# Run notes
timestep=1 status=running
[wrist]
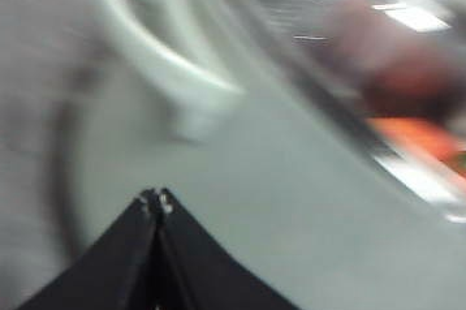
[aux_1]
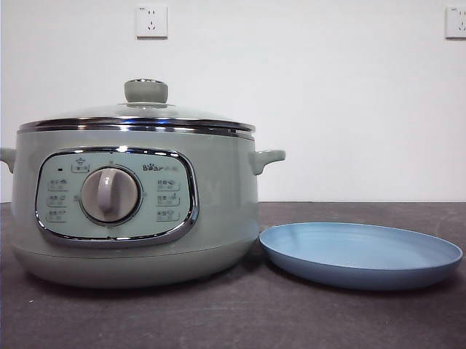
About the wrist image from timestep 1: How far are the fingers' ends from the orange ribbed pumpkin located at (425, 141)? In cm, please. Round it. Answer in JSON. {"answer_cm": 17}
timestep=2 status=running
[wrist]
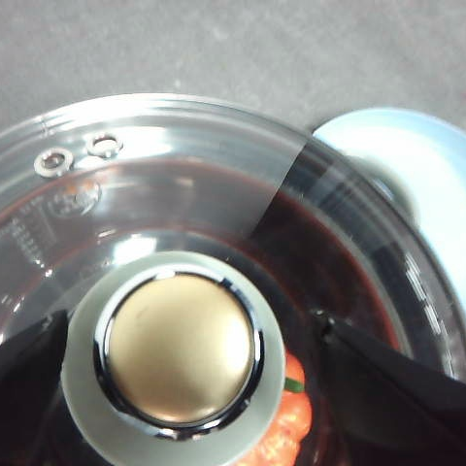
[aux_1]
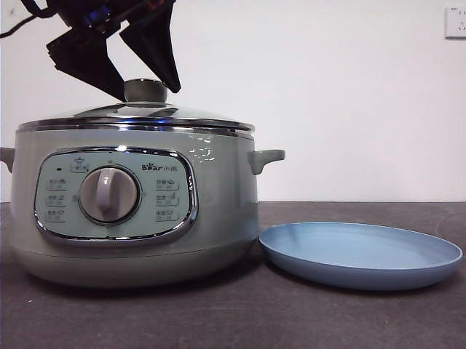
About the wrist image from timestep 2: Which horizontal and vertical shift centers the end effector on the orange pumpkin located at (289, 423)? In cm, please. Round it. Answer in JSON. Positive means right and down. {"right_cm": 5, "down_cm": 8}
